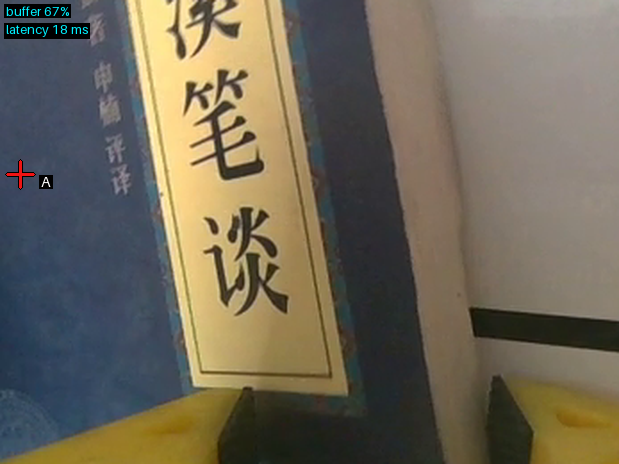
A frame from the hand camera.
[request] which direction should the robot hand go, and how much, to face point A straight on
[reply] 6.2cm to the left, 1.5cm up
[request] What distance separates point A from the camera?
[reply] 12.4cm
